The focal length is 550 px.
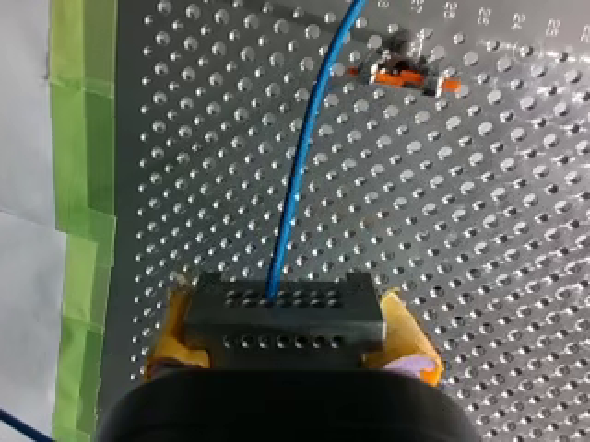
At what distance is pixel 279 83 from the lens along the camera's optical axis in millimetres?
374

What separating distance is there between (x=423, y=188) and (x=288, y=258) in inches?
4.38

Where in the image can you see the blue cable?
(301, 166)

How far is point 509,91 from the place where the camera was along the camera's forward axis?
35.1cm

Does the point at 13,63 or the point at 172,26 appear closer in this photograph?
the point at 172,26

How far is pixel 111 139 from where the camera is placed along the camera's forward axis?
410 mm

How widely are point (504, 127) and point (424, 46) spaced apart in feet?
0.235

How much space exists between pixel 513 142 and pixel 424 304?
0.425ft

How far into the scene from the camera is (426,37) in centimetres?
34.8

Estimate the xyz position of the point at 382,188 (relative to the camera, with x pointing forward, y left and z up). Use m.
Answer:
(0.386, -0.060, 0.022)

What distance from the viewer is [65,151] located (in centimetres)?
42.1

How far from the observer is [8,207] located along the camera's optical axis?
17.72 inches

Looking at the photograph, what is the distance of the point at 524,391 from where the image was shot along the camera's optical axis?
0.421 m

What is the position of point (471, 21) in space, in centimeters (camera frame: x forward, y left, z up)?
(34.1, -10.5, 11.9)

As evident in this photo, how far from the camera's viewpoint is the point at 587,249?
376 millimetres

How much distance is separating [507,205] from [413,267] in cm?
7.6

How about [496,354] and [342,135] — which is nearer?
[342,135]

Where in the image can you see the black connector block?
(283,308)
